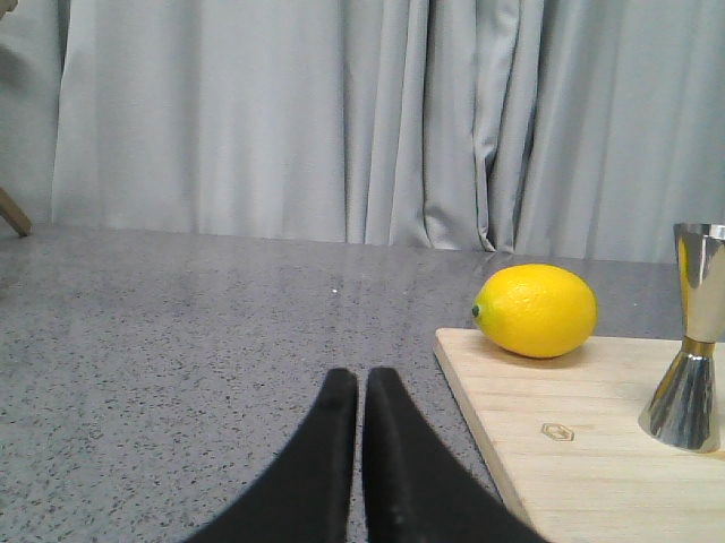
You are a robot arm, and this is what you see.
Q: To get to the jigger, must the lemon move right or left in the picture?
A: right
Q: Relative to where the lemon is in the frame, is the jigger up or down?
A: down
Q: The gripper's maximum opening is 20 centimetres. Is the lemon narrow enough to go between the fingers?
A: yes
